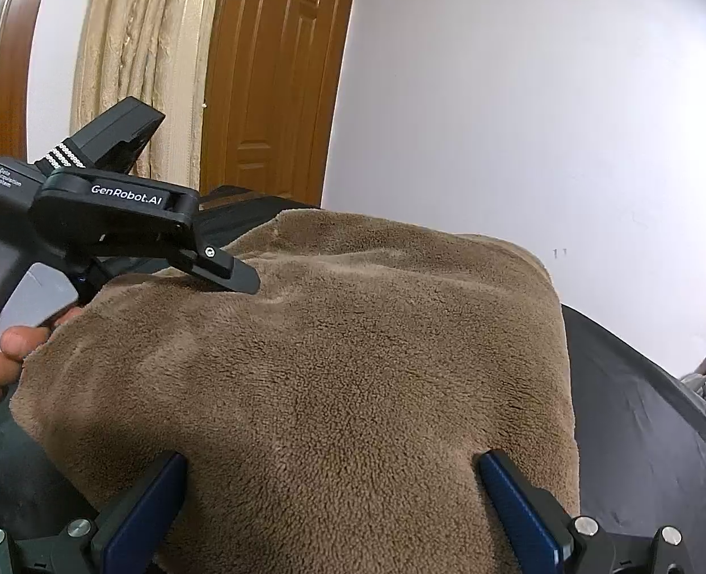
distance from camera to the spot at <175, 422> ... 99 mm.
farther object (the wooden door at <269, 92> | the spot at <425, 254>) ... The wooden door at <269, 92>.
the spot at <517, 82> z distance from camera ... 1256 mm.
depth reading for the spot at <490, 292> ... 166 mm.
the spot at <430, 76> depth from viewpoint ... 1460 mm.
